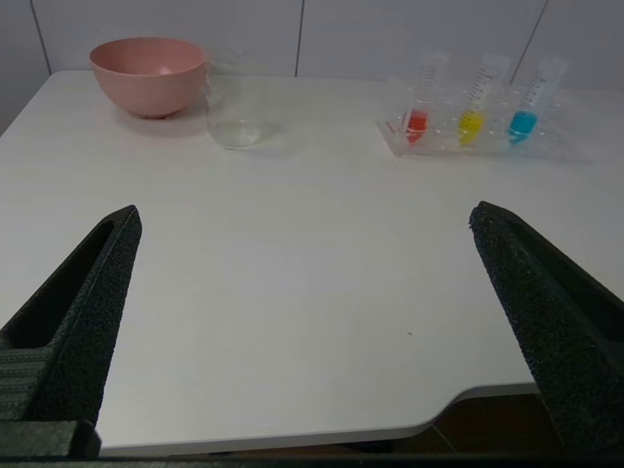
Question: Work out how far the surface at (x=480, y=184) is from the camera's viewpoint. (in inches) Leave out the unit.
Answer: 21

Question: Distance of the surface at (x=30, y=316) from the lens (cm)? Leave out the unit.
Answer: 7

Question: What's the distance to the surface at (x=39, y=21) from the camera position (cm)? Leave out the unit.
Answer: 59

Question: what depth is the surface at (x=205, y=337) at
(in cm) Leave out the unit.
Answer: 32

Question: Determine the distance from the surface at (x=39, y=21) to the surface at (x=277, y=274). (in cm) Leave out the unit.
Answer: 56

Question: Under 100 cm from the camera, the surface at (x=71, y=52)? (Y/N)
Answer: Y

